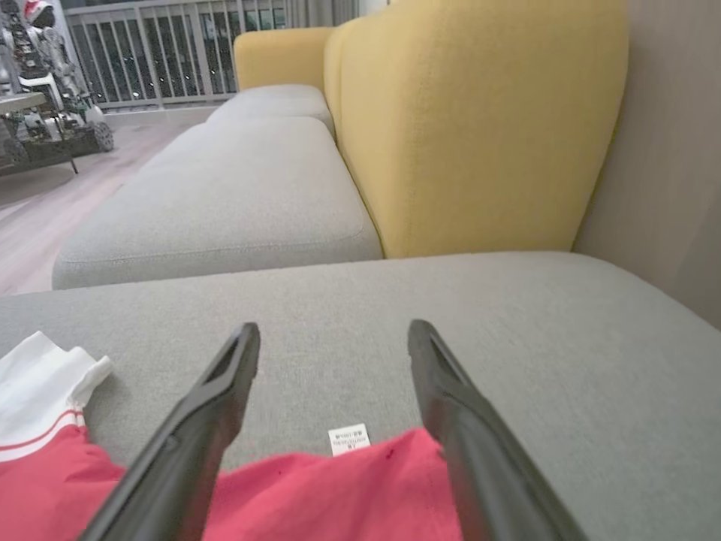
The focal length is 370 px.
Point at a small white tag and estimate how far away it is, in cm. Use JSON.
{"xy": [348, 438], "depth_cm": 24.7}
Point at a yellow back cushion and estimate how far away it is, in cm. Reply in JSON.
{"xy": [481, 81], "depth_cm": 45.8}
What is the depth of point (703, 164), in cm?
39.0
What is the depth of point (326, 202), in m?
0.689
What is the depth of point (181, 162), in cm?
90.1
